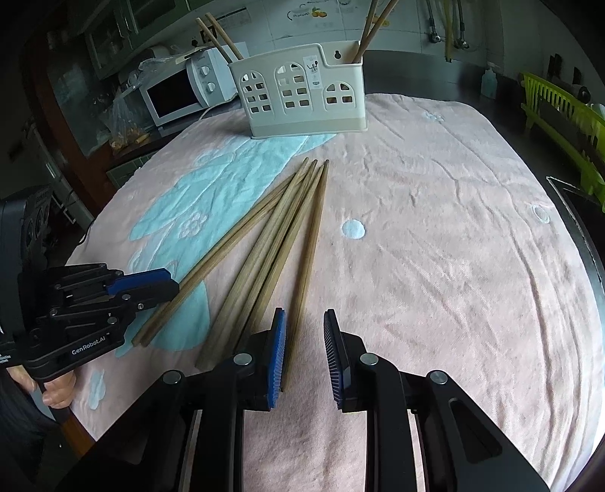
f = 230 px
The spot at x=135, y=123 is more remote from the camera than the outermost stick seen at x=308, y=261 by 25.8 inches.
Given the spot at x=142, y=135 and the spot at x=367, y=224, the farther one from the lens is the spot at x=142, y=135.
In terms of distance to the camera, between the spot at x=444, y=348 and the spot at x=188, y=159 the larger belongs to the spot at x=188, y=159.
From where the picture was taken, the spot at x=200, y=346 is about 5.9 inches away.
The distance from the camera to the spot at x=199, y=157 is 14.3 inches.
